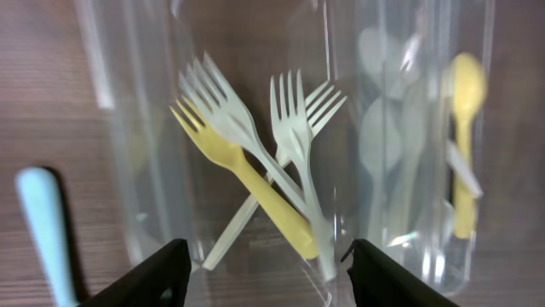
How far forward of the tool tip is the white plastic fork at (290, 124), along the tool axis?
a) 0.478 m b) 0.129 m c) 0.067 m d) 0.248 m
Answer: b)
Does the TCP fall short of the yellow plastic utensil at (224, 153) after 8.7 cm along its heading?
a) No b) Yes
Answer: b)
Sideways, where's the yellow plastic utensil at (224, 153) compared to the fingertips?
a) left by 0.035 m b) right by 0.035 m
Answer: a)
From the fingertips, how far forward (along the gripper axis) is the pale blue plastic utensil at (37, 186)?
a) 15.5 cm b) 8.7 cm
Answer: b)
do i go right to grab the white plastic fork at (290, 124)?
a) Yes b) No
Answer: a)
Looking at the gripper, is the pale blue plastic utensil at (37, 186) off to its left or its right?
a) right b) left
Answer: b)
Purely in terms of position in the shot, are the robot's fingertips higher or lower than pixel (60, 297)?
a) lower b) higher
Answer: b)
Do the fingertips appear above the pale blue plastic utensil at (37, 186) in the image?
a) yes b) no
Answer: b)
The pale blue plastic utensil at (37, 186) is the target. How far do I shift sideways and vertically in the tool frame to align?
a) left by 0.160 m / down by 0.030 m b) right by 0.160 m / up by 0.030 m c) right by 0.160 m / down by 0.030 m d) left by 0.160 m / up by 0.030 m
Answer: a)
